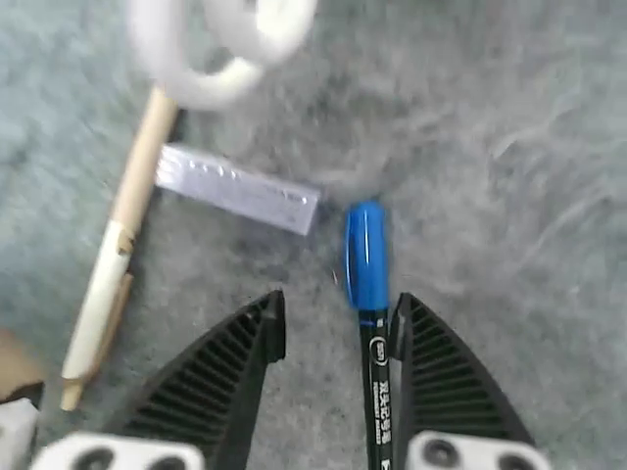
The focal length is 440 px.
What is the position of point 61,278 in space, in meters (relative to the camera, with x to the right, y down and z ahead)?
(-0.106, 0.017, 0.180)

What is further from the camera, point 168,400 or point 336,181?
point 336,181

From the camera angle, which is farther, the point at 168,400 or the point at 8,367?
the point at 8,367

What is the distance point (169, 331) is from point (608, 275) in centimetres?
17.9

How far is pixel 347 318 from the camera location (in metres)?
0.179

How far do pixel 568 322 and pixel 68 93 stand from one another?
0.734 feet

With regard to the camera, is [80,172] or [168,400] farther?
[80,172]

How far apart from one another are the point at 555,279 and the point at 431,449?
0.421 ft

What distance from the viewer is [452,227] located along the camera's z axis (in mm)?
178

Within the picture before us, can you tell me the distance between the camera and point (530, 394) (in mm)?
179

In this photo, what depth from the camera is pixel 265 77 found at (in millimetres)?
179

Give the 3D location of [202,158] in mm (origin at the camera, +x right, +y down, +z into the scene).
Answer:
(-45, -29, 166)

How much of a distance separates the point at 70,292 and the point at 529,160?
0.192 meters

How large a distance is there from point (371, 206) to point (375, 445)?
0.093 m

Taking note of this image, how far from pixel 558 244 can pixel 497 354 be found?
51 mm

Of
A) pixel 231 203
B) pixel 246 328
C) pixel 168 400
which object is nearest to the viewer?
pixel 168 400

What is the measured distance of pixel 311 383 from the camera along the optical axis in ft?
0.601

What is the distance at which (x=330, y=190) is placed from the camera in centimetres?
17.8

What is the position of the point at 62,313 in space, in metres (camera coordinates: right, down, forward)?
(-0.106, 0.032, 0.180)

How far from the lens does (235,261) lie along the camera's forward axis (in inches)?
7.09

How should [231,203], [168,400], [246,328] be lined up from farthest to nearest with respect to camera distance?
[231,203], [246,328], [168,400]

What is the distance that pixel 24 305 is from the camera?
0.591 feet

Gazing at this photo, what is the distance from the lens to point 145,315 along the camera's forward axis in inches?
7.08
